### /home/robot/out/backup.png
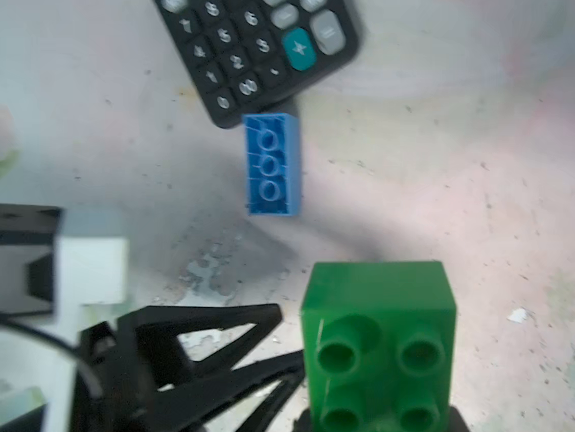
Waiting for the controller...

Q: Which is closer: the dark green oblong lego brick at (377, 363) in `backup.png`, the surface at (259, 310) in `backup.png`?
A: dark green oblong lego brick at (377, 363) in `backup.png`
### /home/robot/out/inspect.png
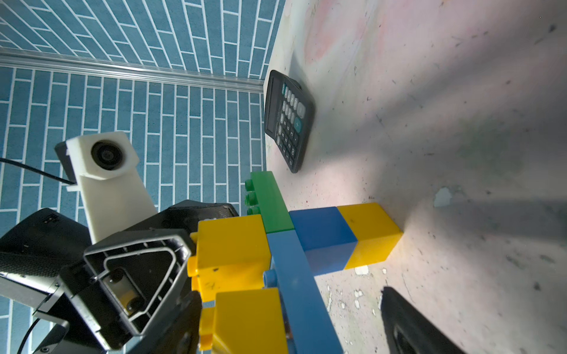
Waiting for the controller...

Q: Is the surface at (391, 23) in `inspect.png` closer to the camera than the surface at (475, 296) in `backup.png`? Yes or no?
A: yes
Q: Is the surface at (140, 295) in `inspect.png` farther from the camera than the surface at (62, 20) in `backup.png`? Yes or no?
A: no
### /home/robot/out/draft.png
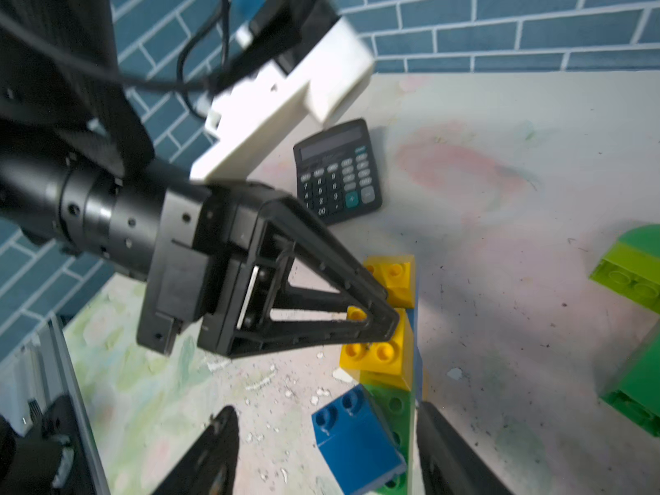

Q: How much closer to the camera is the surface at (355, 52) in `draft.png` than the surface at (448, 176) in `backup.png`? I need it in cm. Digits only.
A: 10.1
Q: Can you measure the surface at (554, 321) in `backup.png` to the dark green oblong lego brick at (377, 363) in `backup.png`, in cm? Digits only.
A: 20.6
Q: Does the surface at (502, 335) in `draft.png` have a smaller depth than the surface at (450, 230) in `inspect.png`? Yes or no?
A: no
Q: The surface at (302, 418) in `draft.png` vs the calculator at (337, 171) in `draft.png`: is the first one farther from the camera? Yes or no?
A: no
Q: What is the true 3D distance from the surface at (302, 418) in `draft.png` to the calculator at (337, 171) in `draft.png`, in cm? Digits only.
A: 29.8
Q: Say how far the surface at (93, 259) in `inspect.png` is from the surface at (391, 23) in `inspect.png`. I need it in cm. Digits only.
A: 25.9
